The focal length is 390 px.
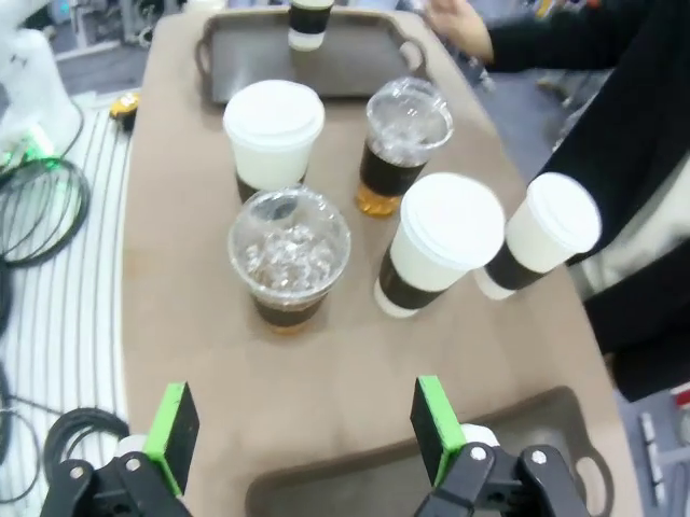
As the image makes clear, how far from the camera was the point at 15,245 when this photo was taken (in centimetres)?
50.8

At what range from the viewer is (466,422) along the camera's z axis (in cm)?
38.9

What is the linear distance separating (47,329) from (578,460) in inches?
30.11

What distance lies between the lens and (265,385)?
1.229 feet

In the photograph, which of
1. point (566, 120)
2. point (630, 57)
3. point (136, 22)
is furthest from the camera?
point (566, 120)

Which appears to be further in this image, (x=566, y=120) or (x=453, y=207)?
(x=566, y=120)

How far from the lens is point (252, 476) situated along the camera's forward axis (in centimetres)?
32.9

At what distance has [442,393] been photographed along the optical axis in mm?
114

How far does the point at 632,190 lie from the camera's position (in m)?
0.43

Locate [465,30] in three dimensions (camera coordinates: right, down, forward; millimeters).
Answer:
(186, -369, 509)

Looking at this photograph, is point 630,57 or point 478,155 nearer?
point 630,57

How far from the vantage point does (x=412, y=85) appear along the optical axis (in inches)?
14.44

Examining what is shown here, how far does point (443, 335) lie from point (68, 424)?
513 millimetres

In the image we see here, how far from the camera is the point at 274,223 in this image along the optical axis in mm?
280

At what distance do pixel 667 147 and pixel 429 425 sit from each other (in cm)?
50.4

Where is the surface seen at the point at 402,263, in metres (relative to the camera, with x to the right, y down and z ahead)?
(0.051, -0.004, 0.346)

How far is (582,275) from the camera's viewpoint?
22.15 inches

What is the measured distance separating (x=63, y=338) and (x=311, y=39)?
2.107ft

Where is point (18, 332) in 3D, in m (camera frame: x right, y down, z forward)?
(-0.519, 0.102, 0.458)

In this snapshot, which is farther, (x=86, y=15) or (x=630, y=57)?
(x=86, y=15)

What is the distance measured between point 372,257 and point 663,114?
0.43m

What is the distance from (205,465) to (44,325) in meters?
0.38

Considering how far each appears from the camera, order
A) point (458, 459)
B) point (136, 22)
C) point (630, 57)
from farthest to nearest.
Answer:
point (136, 22) > point (630, 57) > point (458, 459)
